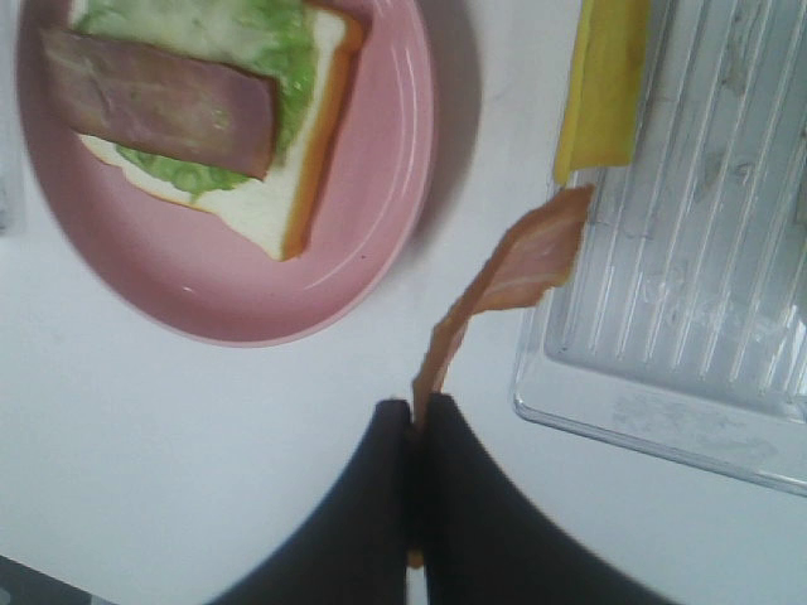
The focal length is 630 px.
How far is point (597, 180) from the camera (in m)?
0.26
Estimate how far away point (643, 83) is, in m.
0.24
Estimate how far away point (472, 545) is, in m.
0.07
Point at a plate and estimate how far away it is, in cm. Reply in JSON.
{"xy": [169, 257], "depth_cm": 32.4}
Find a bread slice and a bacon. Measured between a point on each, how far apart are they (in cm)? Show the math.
Bread slice: at (270, 211), depth ≈ 28.0 cm
Bacon: at (149, 100), depth ≈ 27.1 cm
Gap across the image ≈ 6.8 cm
Depth gap = 28.0 − 27.1 = 0.9 cm
Total distance = √(gap across the image² + depth gap²) = √(6.8² + 0.9²) = 6.9 cm
